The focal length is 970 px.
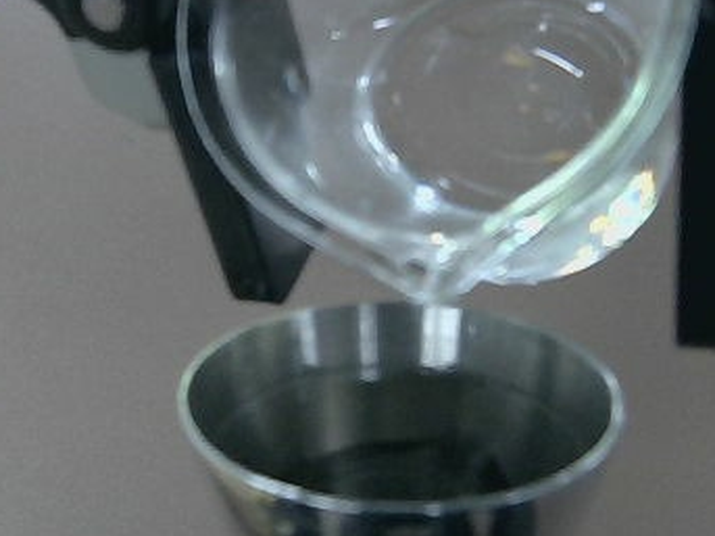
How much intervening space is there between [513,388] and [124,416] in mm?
262

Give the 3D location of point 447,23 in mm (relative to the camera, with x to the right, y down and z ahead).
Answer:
(11, -29, 113)

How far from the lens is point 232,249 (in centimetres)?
12.1

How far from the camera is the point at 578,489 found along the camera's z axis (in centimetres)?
9.7

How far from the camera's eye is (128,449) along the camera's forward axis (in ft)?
1.136

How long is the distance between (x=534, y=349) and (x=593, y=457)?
0.018 meters

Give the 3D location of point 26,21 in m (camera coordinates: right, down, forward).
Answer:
(-0.196, -0.145, 0.554)

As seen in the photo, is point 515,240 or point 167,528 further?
point 167,528

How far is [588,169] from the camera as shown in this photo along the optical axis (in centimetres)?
10.0

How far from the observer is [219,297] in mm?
394

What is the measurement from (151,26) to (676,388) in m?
0.293

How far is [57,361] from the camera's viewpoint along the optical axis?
37.6 centimetres

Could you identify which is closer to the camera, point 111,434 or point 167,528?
point 167,528

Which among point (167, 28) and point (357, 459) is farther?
point (357, 459)

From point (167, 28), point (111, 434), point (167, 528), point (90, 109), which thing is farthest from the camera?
point (90, 109)

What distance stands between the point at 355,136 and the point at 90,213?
34.0 cm

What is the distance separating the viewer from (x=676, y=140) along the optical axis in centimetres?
9.7

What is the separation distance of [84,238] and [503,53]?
0.340 m

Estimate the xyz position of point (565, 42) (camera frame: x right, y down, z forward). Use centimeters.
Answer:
(2.3, -2.5, 10.8)

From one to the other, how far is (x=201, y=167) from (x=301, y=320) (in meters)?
0.024

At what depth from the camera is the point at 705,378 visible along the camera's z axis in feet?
1.162

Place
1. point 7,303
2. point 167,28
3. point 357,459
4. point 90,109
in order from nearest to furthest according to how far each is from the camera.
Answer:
point 167,28
point 357,459
point 7,303
point 90,109

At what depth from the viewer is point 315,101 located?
11.6cm
